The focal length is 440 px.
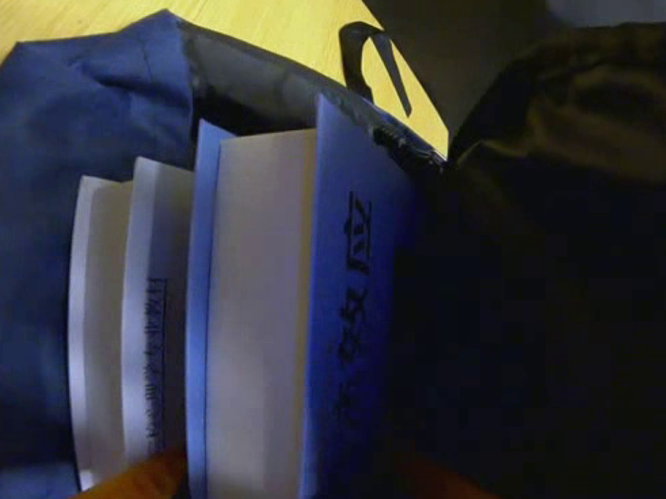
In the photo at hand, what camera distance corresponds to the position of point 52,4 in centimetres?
13.7

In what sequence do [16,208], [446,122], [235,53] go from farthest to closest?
[446,122], [235,53], [16,208]

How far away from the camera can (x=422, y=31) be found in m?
0.406

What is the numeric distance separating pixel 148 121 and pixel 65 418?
0.136 meters

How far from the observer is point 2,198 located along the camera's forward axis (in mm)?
112

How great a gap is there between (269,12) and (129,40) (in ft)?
0.548

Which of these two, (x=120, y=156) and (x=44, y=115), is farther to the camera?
(x=120, y=156)

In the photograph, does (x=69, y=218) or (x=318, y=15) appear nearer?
(x=69, y=218)

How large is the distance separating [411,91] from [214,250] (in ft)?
1.470

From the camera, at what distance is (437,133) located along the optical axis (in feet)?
1.779

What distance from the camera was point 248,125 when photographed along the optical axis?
182 millimetres

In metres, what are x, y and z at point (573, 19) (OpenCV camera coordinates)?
(0.233, -0.253, 0.311)

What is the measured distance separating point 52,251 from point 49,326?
1.20 inches

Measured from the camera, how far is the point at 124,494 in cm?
9.2

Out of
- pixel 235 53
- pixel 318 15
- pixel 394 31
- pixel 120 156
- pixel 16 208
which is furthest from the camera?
pixel 394 31

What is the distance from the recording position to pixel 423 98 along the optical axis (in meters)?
0.509

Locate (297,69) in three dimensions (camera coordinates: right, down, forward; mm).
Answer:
(-15, -96, 187)

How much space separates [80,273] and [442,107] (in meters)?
0.521

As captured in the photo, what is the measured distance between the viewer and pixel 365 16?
0.387 metres

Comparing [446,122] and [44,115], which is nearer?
[44,115]

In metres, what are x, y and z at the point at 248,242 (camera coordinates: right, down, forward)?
(-0.019, -0.002, 0.095)

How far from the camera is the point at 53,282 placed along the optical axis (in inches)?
5.08
